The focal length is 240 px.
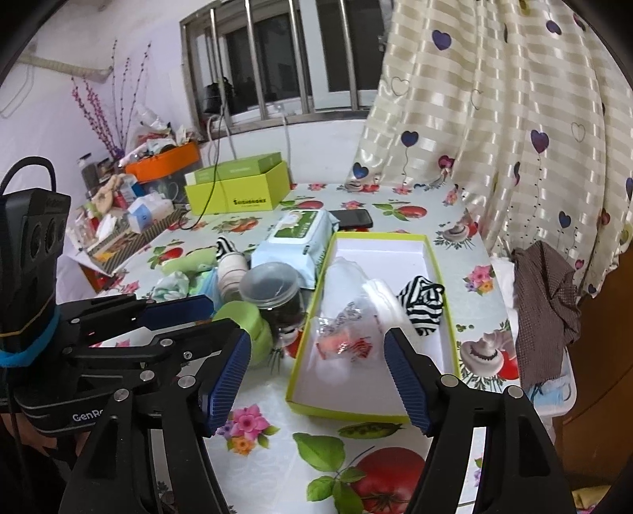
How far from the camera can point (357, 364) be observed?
0.237m

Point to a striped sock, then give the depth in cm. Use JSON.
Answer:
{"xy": [423, 303], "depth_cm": 25.3}

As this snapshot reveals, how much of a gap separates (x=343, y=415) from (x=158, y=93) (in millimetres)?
1135

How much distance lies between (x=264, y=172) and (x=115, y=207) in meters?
0.661

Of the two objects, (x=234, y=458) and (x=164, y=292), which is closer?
(x=234, y=458)

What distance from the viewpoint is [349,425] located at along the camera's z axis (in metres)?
0.188

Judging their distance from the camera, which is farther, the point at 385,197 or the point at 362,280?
the point at 385,197

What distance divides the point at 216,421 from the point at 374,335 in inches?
7.34

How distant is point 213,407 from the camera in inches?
2.60

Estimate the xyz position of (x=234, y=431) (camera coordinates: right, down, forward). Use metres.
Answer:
(-0.079, 0.158, 0.189)

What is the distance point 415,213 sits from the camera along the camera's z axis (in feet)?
1.649

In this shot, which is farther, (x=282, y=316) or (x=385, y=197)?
(x=385, y=197)

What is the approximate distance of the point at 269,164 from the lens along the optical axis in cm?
57.1

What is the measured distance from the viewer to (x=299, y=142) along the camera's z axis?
64.1cm

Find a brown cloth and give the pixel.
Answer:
(546,301)

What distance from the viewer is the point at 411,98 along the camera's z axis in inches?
16.17

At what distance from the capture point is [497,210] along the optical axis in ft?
1.579

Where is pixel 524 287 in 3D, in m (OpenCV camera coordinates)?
(0.484, 0.043, 0.412)

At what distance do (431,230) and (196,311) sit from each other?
1.402 ft

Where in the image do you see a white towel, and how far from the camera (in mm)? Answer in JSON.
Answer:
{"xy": [385, 303], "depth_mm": 239}
